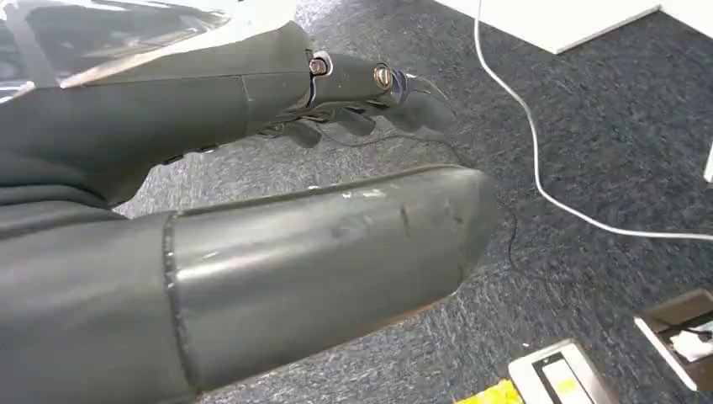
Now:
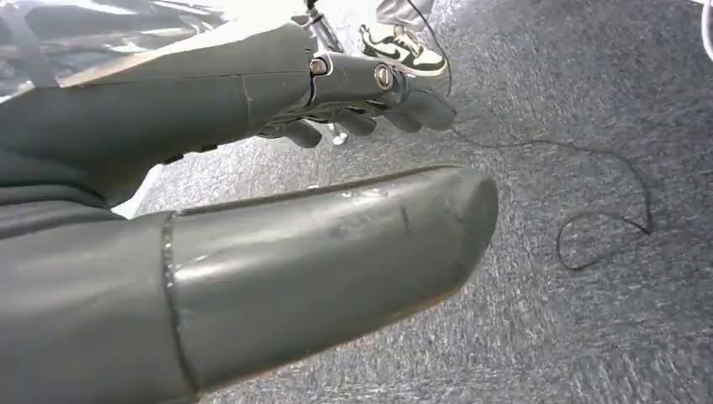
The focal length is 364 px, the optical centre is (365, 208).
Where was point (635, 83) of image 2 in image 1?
[451, 91]
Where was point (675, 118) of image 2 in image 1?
[479, 117]
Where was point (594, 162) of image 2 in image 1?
[427, 156]
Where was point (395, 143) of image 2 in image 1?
[263, 155]
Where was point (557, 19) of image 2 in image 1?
[391, 40]
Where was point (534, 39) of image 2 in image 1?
[375, 56]
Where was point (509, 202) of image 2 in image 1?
hidden
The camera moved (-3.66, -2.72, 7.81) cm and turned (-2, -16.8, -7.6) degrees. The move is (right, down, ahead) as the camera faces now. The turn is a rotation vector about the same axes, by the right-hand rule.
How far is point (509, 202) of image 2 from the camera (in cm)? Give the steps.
Same point in image 1: hidden, so can't triangulate
Depth by eye ≈ 70.7 cm
